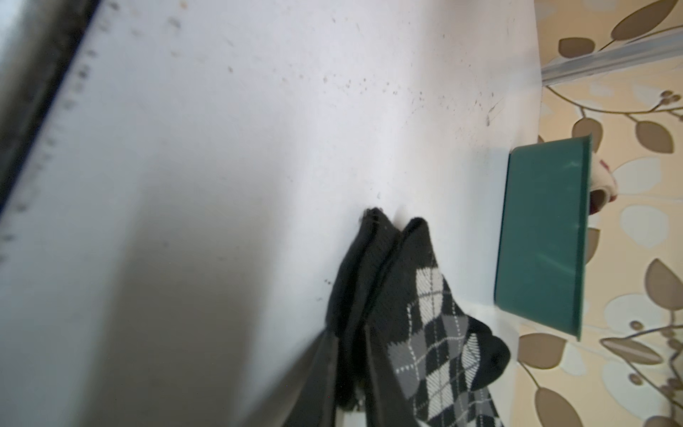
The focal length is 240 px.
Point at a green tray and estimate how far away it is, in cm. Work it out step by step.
Position in the image: (541, 252)
Opposite edges: (537, 322), (547, 142)
Size in the image = sqrt((547 - 537)^2 + (322 - 142)^2) = 180 px
Actual size: about 21.1 cm
Depth = focal length * actual size / size in the image = 240 * 21.1 / 180 = 28.1 cm
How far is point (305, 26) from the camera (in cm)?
8.2
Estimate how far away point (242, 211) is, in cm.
6.9
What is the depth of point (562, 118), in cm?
61.4
